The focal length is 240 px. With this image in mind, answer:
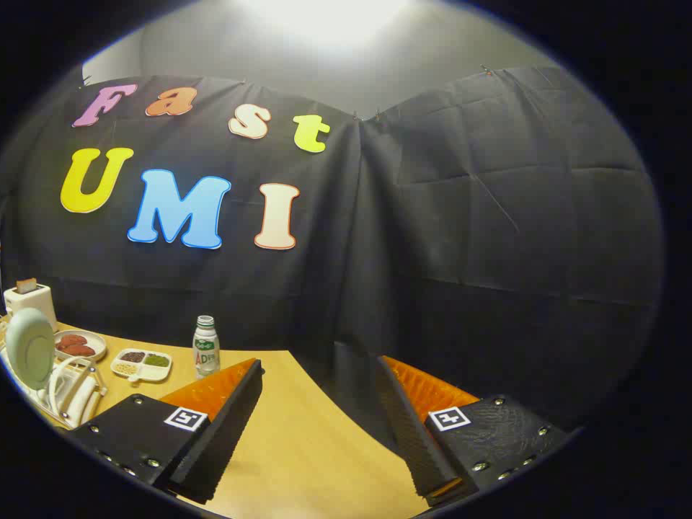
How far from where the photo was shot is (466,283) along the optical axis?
0.617 meters

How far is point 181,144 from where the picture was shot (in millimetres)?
623

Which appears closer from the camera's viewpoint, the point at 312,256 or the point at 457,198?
the point at 457,198

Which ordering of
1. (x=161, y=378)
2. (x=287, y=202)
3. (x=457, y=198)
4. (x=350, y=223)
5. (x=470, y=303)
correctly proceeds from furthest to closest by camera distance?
(x=350, y=223)
(x=287, y=202)
(x=457, y=198)
(x=470, y=303)
(x=161, y=378)

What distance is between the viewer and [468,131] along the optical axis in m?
0.646

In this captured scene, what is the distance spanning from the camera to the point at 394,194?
2.923ft

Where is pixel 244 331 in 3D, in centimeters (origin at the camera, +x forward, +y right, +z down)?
(76.3, -36.3, 29.8)

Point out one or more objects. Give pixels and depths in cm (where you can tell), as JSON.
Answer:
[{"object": "small bottle", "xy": [207, 346], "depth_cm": 38.7}, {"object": "white wire dish rack", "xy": [71, 392]}, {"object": "white toaster", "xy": [31, 302]}, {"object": "white divided dish", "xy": [142, 365], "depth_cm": 34.0}, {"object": "pale green plate", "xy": [31, 348]}]

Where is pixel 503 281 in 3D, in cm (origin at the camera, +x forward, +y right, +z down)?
(53.1, 42.6, 6.1)

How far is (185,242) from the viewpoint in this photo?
0.658 m

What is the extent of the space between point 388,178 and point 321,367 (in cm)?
97.0

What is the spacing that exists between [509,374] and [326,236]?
886 mm

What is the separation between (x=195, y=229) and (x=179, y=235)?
0.062 meters

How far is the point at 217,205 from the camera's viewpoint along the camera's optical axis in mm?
730

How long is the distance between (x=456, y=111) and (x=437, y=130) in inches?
5.73

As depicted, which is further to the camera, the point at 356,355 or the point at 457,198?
the point at 356,355

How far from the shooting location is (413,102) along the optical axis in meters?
0.851

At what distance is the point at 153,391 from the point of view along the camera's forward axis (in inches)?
10.96
